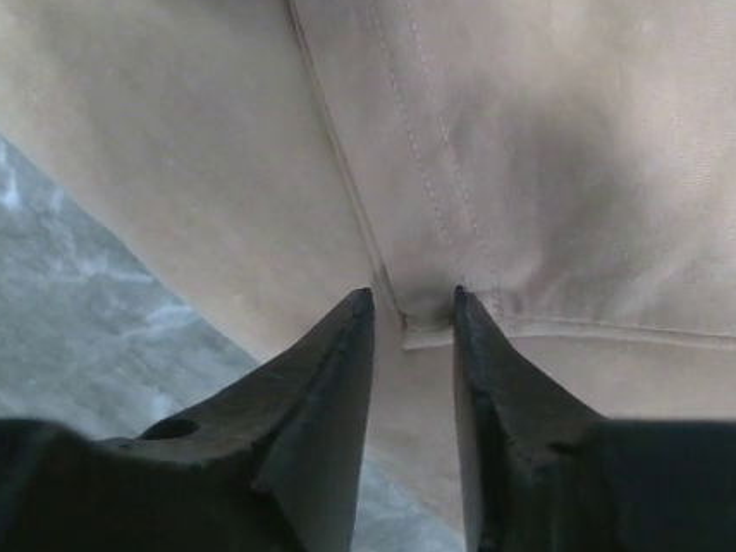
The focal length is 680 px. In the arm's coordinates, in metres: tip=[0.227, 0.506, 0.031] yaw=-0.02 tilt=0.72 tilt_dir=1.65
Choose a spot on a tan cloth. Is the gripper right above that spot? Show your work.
Tan cloth: pixel (542, 16)
Spot straight below the gripper: (416, 296)
Offset right in the picture ≈ 0.028 m
Offset up in the picture ≈ 0.063 m
Picture right, in the arm's axes = (cos(yaw), sin(yaw)) = (cos(-0.02), sin(-0.02)) = (1.000, -0.020)
Picture up, in the arm's axes = (-sin(yaw), cos(yaw)) = (0.020, 1.000)
Move = offset right × picture right + offset up × picture up = 0.028 × (1.000, -0.020) + 0.063 × (0.020, 1.000) = (0.029, 0.062) m
Goal = tip + move = (0.227, 0.506) + (0.029, 0.062) = (0.256, 0.568) m
Length of the move = √(0.029² + 0.062²) = 0.068 m
Lined up (within 0.02 m)? 0.068 ≥ 0.02, so no
